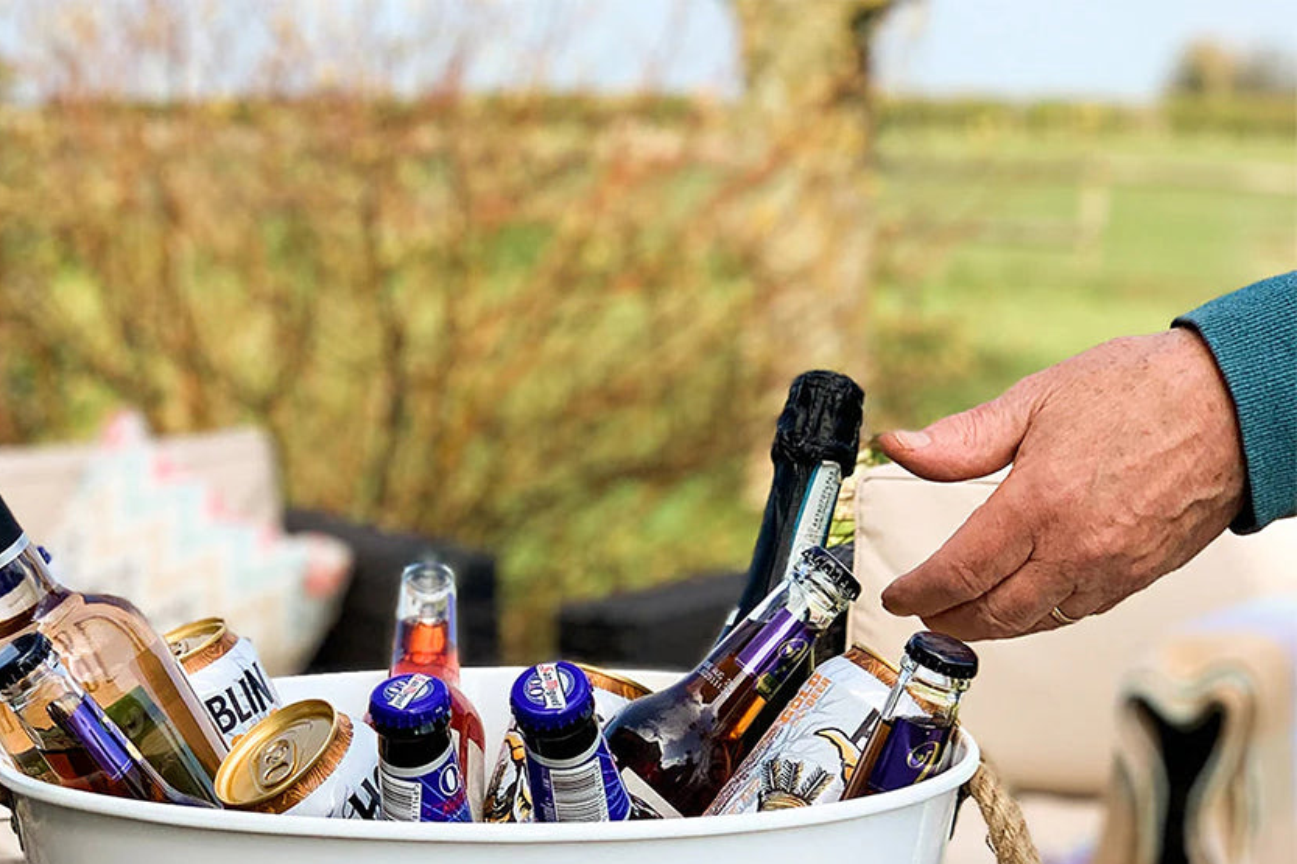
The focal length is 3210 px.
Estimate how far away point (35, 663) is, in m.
1.318
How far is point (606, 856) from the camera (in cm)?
123.2
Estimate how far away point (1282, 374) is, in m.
1.335
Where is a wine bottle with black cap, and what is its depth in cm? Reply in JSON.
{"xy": [56, 612], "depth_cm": 140.6}
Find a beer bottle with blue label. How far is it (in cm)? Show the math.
Pixel: (727, 693)
Edge pixels: (632, 804), (841, 565)
Size in the image = sqrt((841 - 632)^2 + (804 - 565)^2) = 317 px
Physical size: about 14.4 cm
Distance = focal length * physical size / size in the image = 3210 * 14.4 / 317 = 145.8 cm
